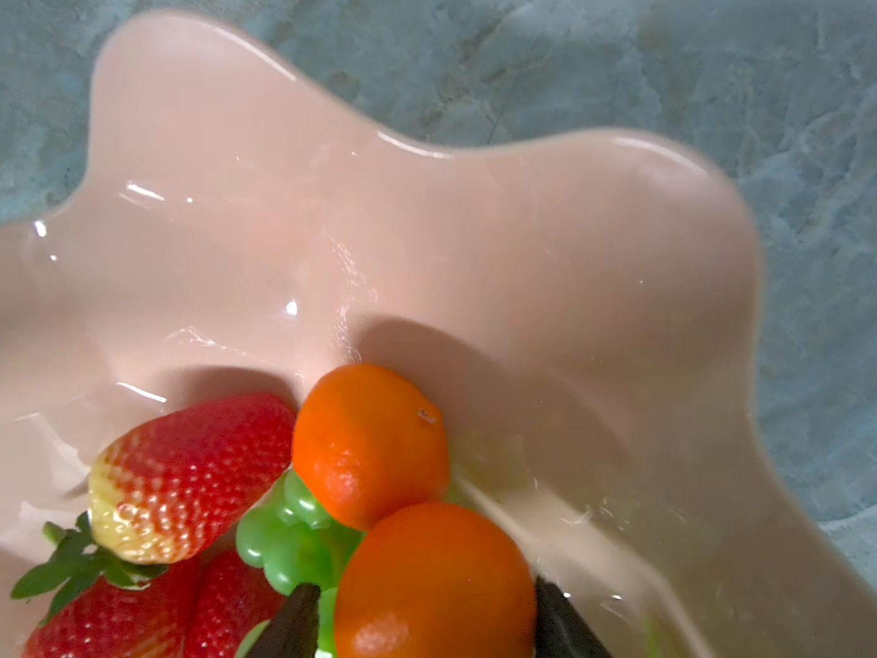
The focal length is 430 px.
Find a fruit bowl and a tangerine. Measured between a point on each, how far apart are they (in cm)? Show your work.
Fruit bowl: at (258, 184), depth ≈ 9.7 cm
Tangerine: at (430, 647), depth ≈ 7.8 cm
Difference across the image ≈ 9.4 cm
Depth difference = 9.7 - 7.8 = 1.9 cm
Total distance = sqrt(difference across the image^2 + depth difference^2) = sqrt(9.4^2 + 1.9^2) = 9.6 cm
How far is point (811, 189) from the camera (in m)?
0.122
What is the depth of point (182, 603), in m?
0.136
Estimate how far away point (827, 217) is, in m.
0.122
